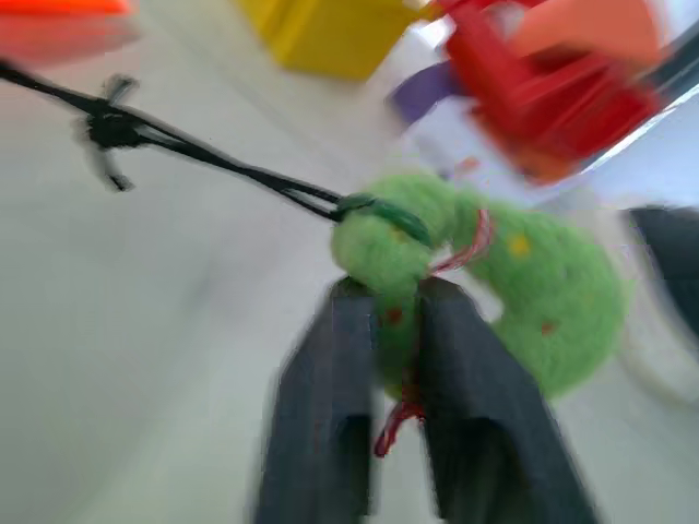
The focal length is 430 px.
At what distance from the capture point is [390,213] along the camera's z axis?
0.276 feet

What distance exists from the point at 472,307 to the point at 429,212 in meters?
0.027

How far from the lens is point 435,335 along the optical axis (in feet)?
0.231

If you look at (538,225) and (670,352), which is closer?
(538,225)

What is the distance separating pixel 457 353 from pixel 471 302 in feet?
0.046

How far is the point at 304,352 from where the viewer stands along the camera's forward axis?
0.222 ft

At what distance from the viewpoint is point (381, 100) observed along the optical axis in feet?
1.271

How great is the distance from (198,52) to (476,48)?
0.187 m

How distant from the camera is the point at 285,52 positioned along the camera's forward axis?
307 mm

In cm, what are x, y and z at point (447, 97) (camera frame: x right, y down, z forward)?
(8.0, -12.7, 33.3)

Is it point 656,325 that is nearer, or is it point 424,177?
point 424,177

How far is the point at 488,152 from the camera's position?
1.016 feet

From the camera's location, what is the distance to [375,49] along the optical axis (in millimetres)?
362

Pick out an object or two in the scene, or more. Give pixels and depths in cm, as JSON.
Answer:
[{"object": "fuzzy green tag", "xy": [493, 278], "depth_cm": 10.5}]

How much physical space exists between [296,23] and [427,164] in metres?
0.132

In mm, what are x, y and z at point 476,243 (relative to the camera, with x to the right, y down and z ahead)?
(31, -4, 102)

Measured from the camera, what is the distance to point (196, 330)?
0.153m

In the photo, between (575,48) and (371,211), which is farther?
(575,48)
